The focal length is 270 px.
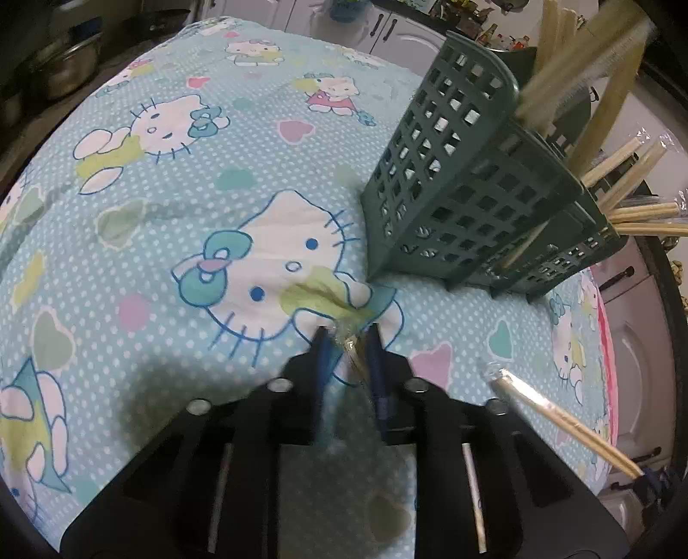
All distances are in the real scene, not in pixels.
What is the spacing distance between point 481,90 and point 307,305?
0.383 feet

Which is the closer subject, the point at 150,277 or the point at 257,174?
the point at 150,277

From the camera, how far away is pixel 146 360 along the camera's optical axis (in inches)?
3.27

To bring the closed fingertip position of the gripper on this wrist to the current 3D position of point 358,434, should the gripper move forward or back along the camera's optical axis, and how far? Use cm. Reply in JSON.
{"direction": "back", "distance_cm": 2.9}

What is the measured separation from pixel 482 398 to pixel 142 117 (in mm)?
318

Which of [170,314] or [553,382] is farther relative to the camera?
[553,382]

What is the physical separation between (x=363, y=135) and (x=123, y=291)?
213 millimetres

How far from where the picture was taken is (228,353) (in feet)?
0.33

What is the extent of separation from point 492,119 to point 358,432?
0.13m

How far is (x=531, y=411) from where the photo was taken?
140 millimetres

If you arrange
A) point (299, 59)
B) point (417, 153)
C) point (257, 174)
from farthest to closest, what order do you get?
point (299, 59) → point (257, 174) → point (417, 153)

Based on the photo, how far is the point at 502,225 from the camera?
0.359 feet

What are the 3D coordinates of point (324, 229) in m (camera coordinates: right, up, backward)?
(-0.011, 0.024, -0.147)

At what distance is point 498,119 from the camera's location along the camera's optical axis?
0.205ft

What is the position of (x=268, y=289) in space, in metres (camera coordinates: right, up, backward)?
(-0.034, -0.007, -0.119)

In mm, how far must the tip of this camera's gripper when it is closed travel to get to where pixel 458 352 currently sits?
69

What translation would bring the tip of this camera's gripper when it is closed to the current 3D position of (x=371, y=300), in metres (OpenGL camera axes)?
(0.015, 0.021, -0.005)

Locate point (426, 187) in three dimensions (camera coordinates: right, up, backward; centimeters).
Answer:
(3.4, 3.5, -10.1)

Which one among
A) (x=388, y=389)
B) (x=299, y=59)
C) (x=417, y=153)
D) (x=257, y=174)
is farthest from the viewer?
(x=299, y=59)

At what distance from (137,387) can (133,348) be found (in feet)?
0.05

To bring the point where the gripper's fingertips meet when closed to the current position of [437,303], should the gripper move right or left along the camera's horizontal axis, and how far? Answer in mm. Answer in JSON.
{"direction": "right", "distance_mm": 57}

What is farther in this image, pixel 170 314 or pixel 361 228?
pixel 361 228

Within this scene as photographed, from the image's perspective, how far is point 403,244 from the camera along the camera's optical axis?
0.12 meters

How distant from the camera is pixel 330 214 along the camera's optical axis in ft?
0.50

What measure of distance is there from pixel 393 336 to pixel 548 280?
5.97 inches

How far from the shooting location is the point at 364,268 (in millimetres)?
144

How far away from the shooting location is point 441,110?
3.64 inches
